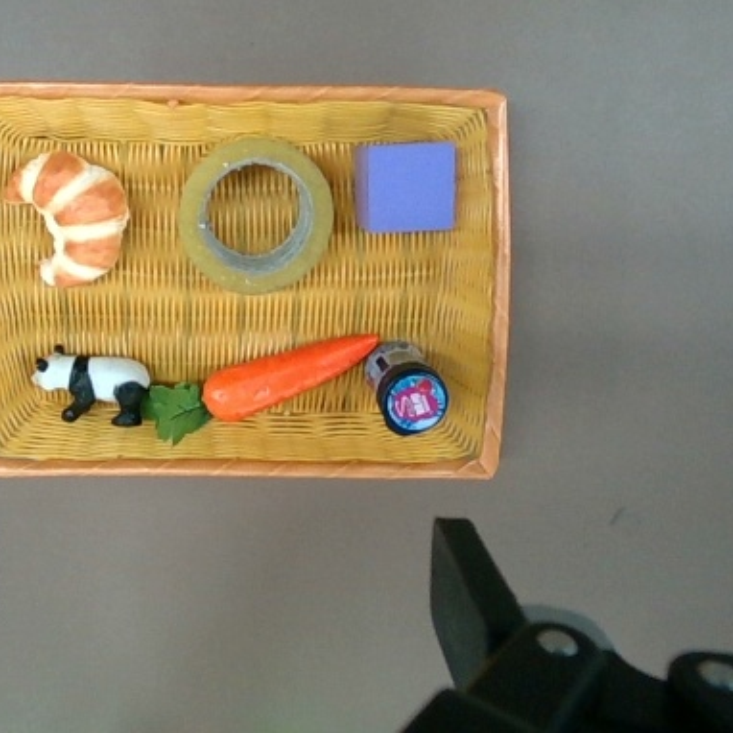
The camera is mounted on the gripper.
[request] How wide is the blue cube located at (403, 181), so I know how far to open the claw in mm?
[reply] 69 mm
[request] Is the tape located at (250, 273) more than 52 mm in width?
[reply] yes
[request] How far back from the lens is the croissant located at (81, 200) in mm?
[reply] 525 mm
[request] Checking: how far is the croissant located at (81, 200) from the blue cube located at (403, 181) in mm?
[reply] 226 mm
